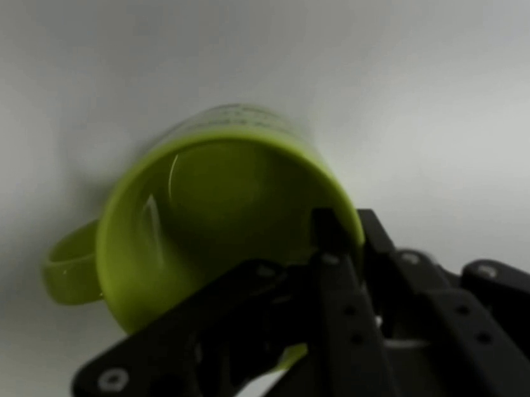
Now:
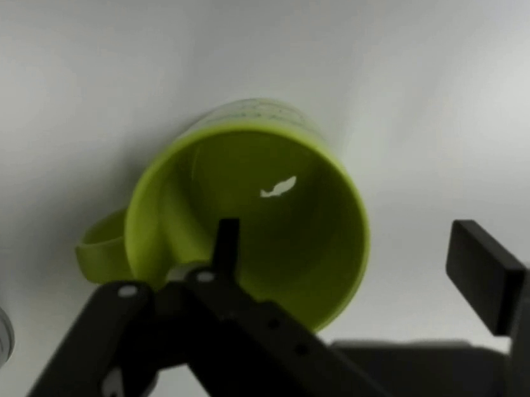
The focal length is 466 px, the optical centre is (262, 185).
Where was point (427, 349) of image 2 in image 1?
on the gripper
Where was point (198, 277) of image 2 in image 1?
on the gripper
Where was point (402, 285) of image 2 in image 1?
out of view
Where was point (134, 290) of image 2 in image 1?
on the gripper
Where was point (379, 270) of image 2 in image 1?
out of view
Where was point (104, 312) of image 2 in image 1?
on the gripper
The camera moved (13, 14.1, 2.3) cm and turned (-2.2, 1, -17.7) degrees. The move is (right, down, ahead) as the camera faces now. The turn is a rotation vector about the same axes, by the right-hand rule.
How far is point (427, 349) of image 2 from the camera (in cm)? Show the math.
In image 1: it moves with the camera, so can't triangulate
Estimated depth ≈ 9.6 cm
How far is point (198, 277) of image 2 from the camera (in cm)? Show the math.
In image 1: it moves with the camera, so can't triangulate
Estimated depth ≈ 11.9 cm
